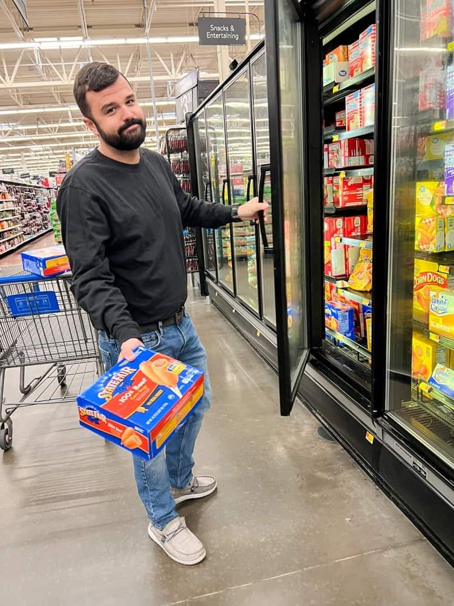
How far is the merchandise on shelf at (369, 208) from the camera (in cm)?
264.6
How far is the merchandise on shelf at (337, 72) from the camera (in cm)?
255.1
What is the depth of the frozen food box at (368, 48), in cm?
228.9
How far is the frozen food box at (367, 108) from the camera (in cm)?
236.1
